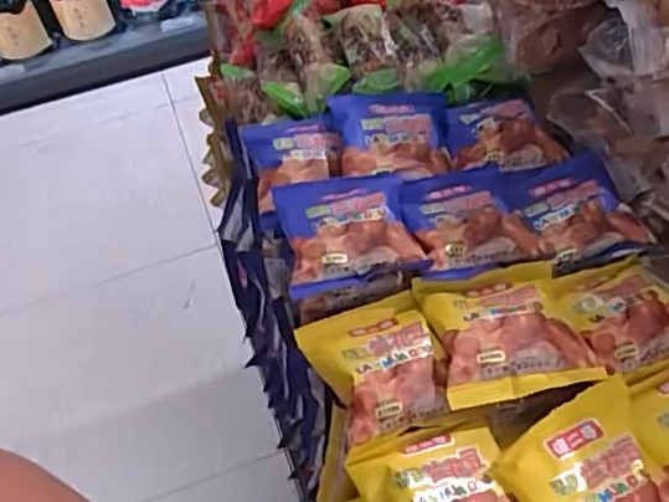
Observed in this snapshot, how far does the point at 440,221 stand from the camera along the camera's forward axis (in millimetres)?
456

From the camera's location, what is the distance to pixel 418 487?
0.352 metres

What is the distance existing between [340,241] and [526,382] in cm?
13.3

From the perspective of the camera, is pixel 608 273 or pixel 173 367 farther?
pixel 173 367

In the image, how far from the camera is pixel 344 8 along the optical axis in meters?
0.581

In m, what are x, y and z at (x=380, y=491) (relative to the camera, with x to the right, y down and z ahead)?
(0.023, 0.120, 0.359)

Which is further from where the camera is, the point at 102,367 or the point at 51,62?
the point at 51,62

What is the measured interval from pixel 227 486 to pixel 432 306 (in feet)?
3.915

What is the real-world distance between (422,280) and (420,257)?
1.5 centimetres

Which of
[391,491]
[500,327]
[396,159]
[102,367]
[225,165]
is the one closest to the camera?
[391,491]

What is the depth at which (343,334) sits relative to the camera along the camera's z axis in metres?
0.421

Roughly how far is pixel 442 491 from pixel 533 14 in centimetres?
31.2

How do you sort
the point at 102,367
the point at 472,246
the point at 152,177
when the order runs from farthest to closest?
the point at 152,177
the point at 102,367
the point at 472,246

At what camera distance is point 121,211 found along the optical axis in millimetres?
2095

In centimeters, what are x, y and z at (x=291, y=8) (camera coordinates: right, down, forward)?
(-3.6, -19.9, 58.6)

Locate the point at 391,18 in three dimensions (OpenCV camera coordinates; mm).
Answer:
(48, -196, 602)

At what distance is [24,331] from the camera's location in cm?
167.3

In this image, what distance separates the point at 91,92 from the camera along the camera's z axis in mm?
2123

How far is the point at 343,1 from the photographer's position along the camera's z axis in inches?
23.13

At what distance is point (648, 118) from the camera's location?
0.421m

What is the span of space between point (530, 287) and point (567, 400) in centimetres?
7.3

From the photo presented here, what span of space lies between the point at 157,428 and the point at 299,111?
1.177 meters

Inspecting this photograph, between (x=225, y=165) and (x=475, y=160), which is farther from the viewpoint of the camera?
(x=225, y=165)
